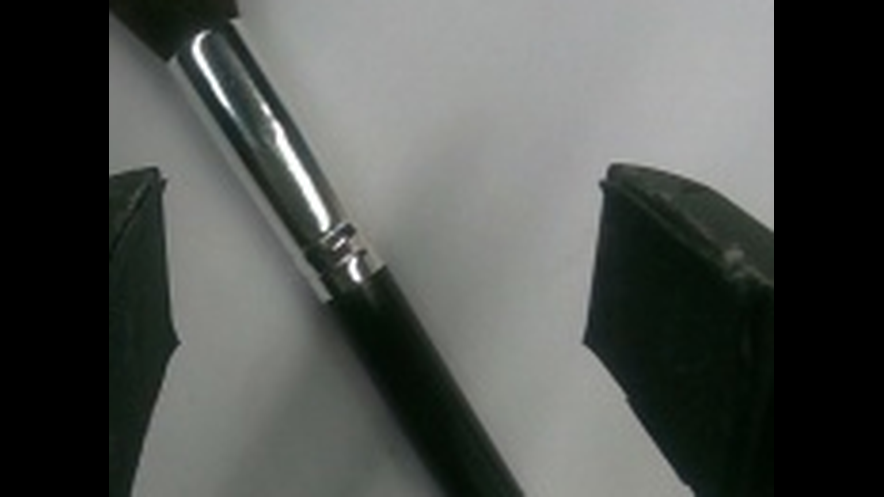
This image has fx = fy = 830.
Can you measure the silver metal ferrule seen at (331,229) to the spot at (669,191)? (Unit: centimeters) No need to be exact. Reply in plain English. Measured in 3D, the distance from the silver metal ferrule seen at (331,229) to the spot at (669,191) is 5 cm.
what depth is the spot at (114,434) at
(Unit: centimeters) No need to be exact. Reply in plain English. Along the camera's viewing axis, the spot at (114,434) is 8 cm out.
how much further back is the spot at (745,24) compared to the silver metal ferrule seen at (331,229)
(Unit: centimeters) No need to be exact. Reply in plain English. Depth-wise, the spot at (745,24) exceeds the silver metal ferrule seen at (331,229) by 2 cm.
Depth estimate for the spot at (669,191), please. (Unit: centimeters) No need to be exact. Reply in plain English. From the viewpoint of this photo, the spot at (669,191) is 10 cm away.
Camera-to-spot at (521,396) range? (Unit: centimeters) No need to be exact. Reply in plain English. The distance from the camera to the spot at (521,396) comes out to 15 cm.
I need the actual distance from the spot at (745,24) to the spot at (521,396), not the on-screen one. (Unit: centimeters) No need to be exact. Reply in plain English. Going straight from the spot at (745,24) to the spot at (521,396) covers 8 cm.
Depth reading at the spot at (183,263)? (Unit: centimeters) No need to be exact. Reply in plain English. The distance between the lens and the spot at (183,263) is 13 cm.
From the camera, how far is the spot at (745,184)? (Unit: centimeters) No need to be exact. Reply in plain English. The scene depth at the spot at (745,184) is 15 cm.
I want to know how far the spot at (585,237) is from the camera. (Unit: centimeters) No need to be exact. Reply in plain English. Measured from the camera, the spot at (585,237) is 15 cm away.
